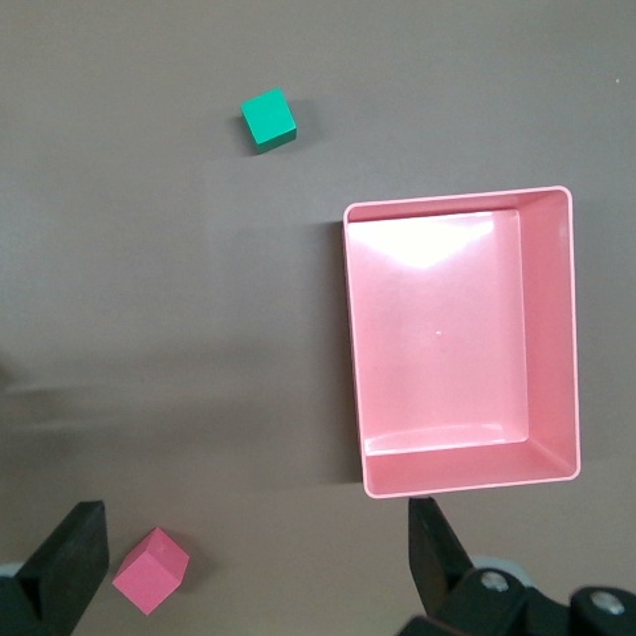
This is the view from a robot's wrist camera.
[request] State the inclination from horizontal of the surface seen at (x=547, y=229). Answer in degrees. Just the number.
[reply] 86
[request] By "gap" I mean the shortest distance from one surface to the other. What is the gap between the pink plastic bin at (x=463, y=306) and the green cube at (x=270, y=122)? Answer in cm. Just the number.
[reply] 10.3
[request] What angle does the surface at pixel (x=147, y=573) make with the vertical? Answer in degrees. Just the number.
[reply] 88
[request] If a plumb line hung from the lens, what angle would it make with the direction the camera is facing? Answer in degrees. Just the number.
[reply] 7
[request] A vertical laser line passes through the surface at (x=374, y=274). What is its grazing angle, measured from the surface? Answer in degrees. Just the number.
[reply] 89
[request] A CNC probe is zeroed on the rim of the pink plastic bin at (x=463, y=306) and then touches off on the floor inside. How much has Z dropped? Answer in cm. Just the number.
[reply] 9.2
